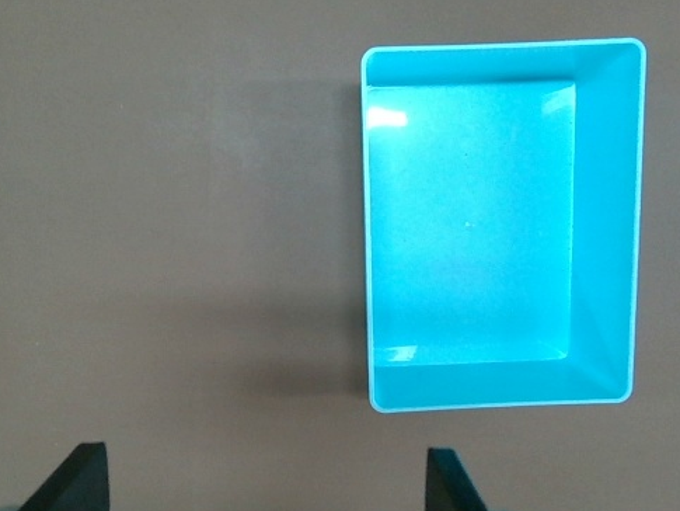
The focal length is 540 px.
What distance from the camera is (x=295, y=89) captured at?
554mm

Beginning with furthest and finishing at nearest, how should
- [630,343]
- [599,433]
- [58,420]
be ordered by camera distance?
[599,433] > [58,420] > [630,343]

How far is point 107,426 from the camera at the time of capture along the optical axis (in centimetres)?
58.2

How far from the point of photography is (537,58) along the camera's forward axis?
0.498 meters

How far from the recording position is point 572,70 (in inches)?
21.43

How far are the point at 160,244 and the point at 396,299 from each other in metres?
0.257

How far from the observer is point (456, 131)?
569 millimetres

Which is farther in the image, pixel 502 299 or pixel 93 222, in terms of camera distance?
pixel 502 299

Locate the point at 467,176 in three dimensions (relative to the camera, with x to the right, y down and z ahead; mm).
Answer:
(132, -82, 576)

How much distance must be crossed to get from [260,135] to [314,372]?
0.850 feet

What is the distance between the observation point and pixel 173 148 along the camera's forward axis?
21.79 inches

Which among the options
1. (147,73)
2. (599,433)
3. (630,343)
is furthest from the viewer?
(599,433)

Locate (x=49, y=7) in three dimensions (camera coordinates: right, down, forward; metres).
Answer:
(-0.293, -0.250, 0.530)

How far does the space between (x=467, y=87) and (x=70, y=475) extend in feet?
1.739

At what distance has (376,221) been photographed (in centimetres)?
57.6

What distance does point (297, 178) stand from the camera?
22.24 inches

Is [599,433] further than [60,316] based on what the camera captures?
Yes

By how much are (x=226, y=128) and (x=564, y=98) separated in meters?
0.349

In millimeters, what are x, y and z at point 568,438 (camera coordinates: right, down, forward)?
(254, 205, 615)

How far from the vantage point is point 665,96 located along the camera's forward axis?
0.578m

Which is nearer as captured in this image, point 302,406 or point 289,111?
point 289,111

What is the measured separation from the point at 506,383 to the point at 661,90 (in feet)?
1.119

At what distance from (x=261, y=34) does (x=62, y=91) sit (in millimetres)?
213
